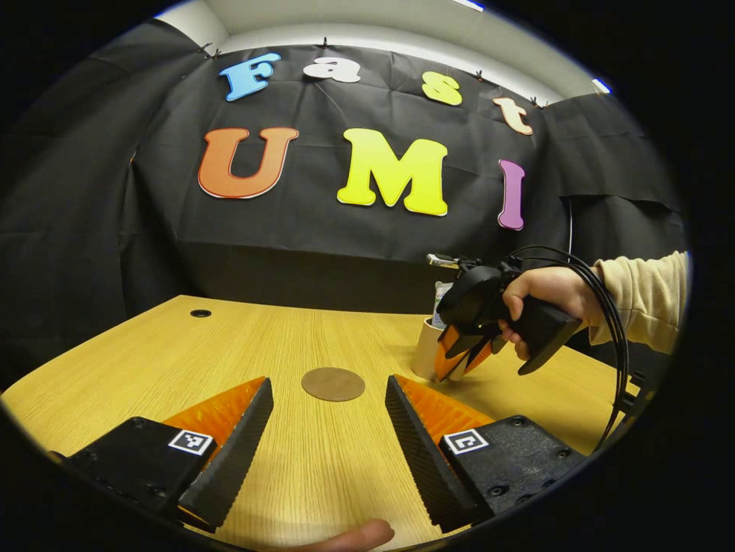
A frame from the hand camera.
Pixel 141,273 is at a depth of 465 mm.
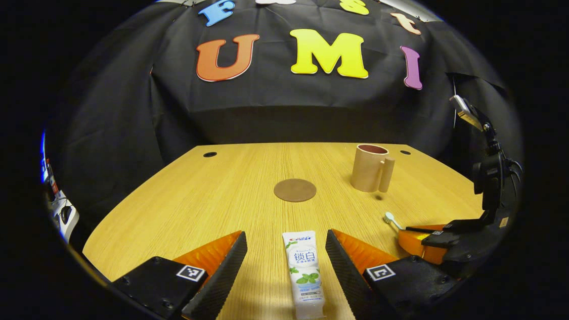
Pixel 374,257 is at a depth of 82 mm.
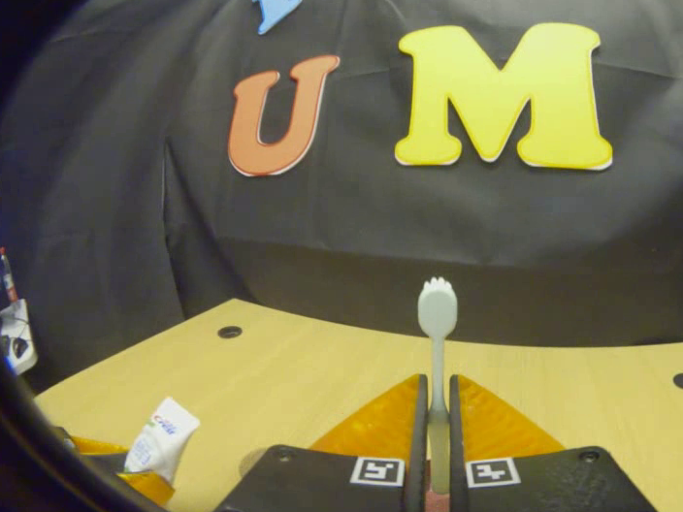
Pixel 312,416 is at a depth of 355 mm.
